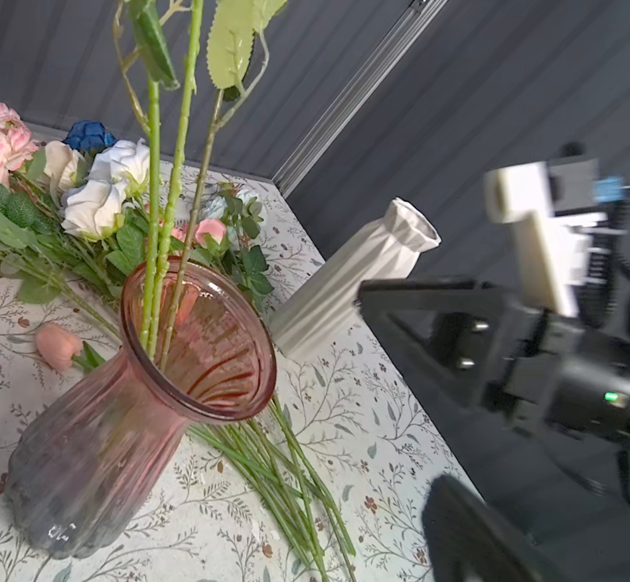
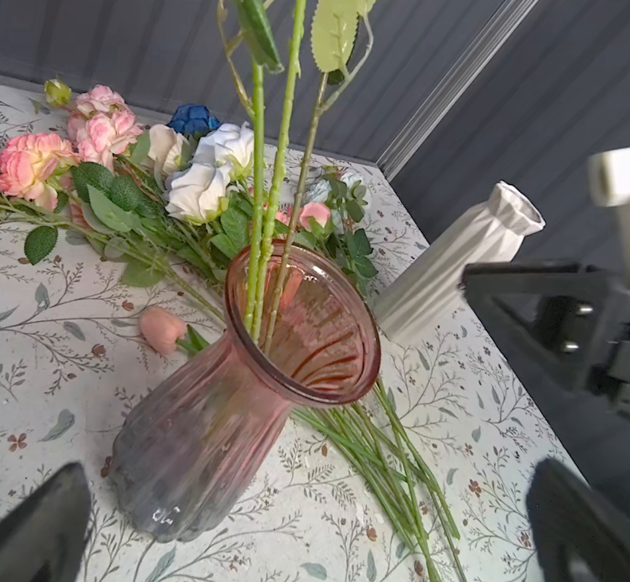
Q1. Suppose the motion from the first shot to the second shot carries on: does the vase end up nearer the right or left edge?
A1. right

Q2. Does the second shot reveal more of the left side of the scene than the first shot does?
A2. yes

